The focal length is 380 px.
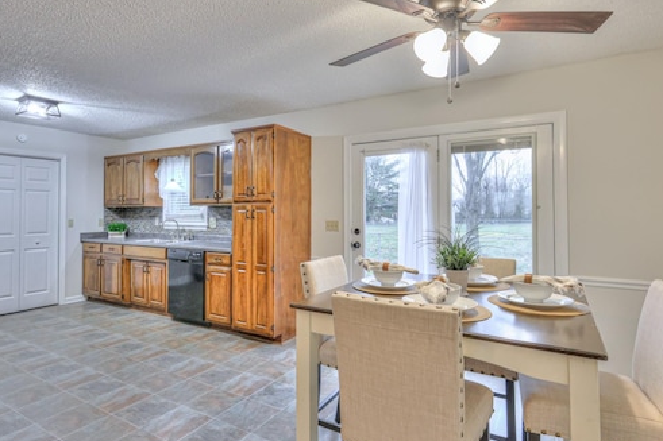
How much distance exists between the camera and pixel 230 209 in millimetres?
4879

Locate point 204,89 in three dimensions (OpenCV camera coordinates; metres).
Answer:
(-1.20, -1.24, 3.48)

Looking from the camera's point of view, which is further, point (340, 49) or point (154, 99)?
point (154, 99)

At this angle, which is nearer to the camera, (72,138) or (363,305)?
(363,305)

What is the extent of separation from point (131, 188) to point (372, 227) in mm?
3697

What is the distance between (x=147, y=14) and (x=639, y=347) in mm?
3040

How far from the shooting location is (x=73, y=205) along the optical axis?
17.4 ft

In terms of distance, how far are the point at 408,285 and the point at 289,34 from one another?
1.73 meters

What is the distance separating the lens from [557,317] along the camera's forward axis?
1.65 metres

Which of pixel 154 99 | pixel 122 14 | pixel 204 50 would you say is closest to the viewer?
pixel 122 14

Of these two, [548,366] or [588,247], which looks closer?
[548,366]

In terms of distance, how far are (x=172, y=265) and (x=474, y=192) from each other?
3453 millimetres

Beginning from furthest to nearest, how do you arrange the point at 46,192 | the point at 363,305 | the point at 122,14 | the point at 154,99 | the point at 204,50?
the point at 46,192, the point at 154,99, the point at 204,50, the point at 122,14, the point at 363,305

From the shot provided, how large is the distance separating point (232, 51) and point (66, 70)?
145 cm

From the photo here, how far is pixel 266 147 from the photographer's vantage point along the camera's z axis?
148 inches

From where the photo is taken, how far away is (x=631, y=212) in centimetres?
288

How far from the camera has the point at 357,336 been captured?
1.38 metres

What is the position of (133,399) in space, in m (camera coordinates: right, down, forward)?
(-1.39, 1.25, 2.64)

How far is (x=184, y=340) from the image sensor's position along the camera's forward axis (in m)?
3.84

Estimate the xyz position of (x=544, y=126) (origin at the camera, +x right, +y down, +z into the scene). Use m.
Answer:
(1.72, -0.77, 3.12)

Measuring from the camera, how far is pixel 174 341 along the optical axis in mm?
3791

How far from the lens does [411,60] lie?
9.41 ft

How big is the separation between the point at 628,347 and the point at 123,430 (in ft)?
11.6
